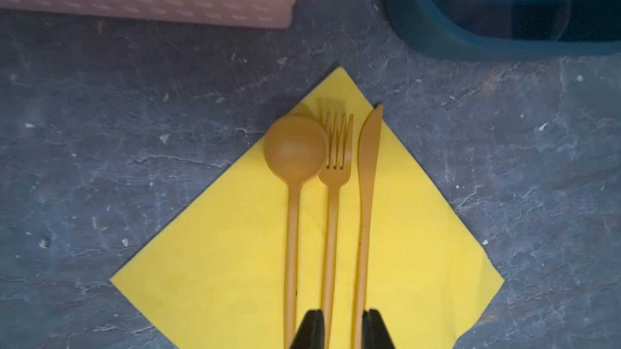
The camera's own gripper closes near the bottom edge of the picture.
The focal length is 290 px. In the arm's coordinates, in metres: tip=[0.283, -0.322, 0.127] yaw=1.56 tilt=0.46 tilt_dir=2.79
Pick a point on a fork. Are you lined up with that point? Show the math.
Fork: at (333, 176)
Going straight down, the gripper lands at: (312, 233)
Offset right in the picture: about 0.015 m
Offset up in the picture: about 0.037 m
Picture right, in the arm's axes = (cos(yaw), sin(yaw)) = (cos(1.56), sin(1.56)) = (0.011, 1.000)
Picture up, in the arm's axes = (-sin(yaw), cos(yaw)) = (-1.000, 0.011)
Move = offset right * picture right + offset up * picture up = 0.015 * (0.011, 1.000) + 0.037 * (-1.000, 0.011) = (-0.037, 0.015) m
Goal = tip + move = (0.283, -0.322) + (-0.037, 0.015) = (0.246, -0.307) m
Length of the move = sqrt((-0.037)^2 + 0.015^2) = 0.040 m
Lined up (within 0.02 m)? 0.040 >= 0.02, so no
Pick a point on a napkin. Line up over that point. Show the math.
Napkin: at (203, 280)
Going straight down, the gripper lands at: (312, 233)
Offset right in the picture: about -0.074 m
Offset up in the picture: about -0.027 m
Picture right, in the arm's axes = (cos(yaw), sin(yaw)) = (cos(1.56), sin(1.56)) = (0.011, 1.000)
Picture up, in the arm's axes = (-sin(yaw), cos(yaw)) = (-1.000, 0.011)
Move = offset right * picture right + offset up * picture up = -0.074 * (0.011, 1.000) + (-0.027) * (-1.000, 0.011) = (0.026, -0.074) m
Goal = tip + move = (0.283, -0.322) + (0.026, -0.074) = (0.309, -0.396) m
Length of the move = sqrt(0.026^2 + (-0.074)^2) = 0.078 m
Already lined up (within 0.02 m)? 0.078 >= 0.02, so no
